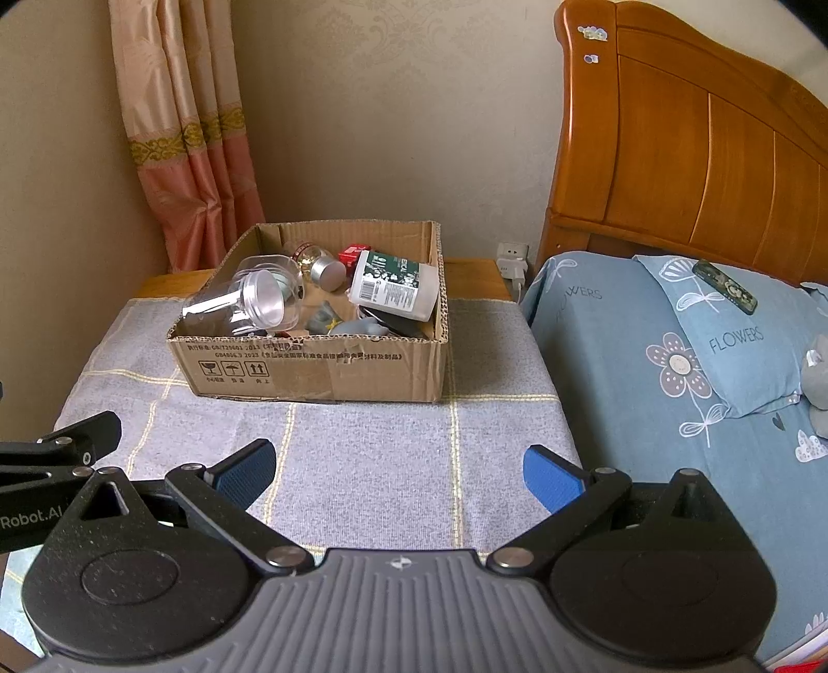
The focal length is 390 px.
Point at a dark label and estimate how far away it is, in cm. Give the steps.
Pixel: (396, 290)
Edges: (362, 274), (418, 288)
Size in pixels = √((418 - 362)² + (288 - 274)²) = 58 px
Physical size ≈ 5.4 cm
Distance = focal length · physical size / size in pixels = 390 · 5.4 / 58 = 36.3 cm
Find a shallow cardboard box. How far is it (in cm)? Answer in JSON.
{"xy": [316, 357], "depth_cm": 30.7}
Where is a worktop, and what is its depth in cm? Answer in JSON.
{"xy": [373, 466], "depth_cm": 30.4}
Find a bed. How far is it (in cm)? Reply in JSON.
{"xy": [647, 363], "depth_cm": 53.4}
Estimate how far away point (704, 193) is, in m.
0.618
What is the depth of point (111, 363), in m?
0.370
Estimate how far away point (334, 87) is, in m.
0.740
